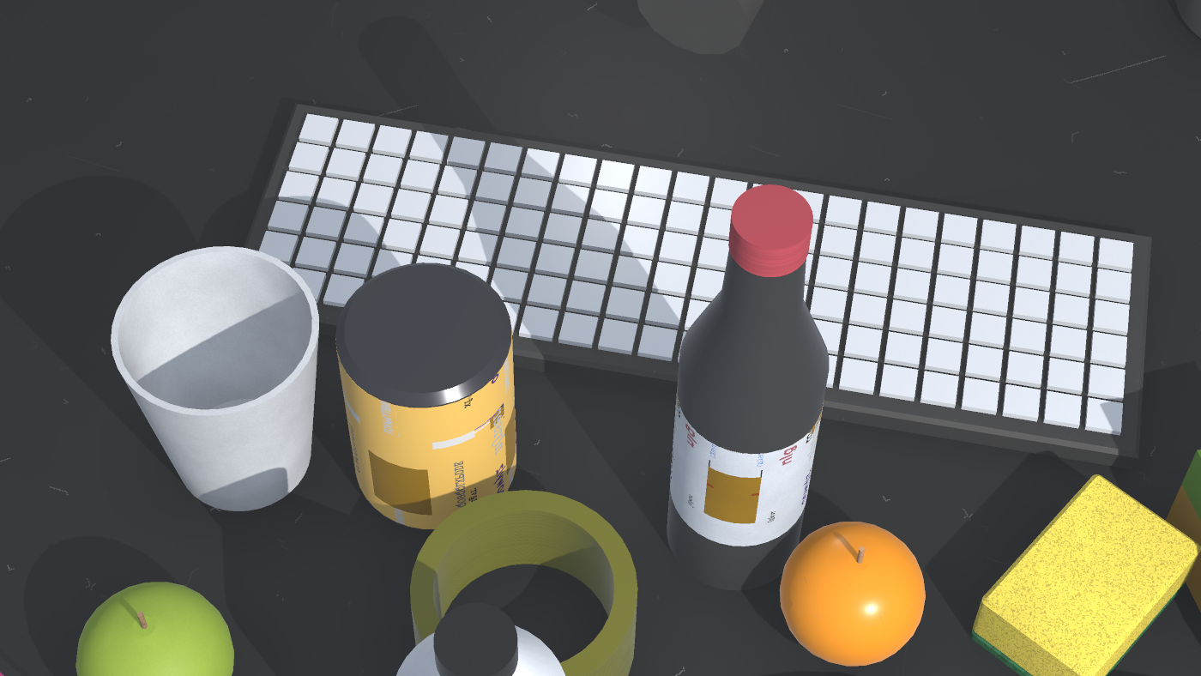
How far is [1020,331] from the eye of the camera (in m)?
1.030

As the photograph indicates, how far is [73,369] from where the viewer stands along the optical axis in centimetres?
103.2

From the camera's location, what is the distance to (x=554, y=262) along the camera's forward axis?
3.445 ft

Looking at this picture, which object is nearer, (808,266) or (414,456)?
(414,456)

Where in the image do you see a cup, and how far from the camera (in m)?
[220,359], 0.996 m

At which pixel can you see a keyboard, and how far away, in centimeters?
(655, 258), 105.6 centimeters

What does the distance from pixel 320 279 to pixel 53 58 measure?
0.715 feet

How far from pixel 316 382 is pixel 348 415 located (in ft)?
0.301

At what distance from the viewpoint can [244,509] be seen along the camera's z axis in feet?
3.238

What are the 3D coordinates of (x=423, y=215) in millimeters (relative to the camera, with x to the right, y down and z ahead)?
(-87, -60, 1065)

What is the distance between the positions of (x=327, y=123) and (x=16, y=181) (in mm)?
159

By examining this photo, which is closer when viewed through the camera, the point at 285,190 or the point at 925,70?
the point at 285,190

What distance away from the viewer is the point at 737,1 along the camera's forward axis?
104.6 cm

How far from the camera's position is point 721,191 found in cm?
107.6

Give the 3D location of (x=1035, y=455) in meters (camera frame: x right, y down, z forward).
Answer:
(0.201, 0.054, 1.011)

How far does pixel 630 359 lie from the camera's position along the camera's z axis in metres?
1.022

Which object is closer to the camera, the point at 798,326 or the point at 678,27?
the point at 798,326

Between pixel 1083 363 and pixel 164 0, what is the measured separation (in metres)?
0.520

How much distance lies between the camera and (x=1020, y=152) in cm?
111.5
